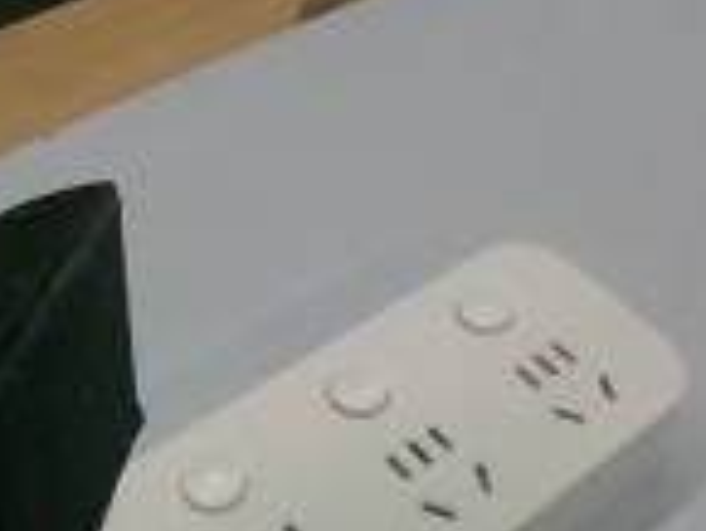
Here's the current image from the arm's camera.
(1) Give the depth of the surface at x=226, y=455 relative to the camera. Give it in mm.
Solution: 241 millimetres
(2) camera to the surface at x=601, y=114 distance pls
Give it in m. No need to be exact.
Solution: 0.38 metres
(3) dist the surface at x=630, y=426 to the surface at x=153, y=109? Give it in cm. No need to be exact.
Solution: 21 centimetres
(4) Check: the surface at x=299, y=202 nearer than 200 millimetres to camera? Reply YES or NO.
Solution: NO
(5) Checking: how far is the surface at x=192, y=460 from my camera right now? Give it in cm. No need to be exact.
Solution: 24 centimetres
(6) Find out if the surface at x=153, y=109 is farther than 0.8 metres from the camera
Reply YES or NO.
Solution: NO
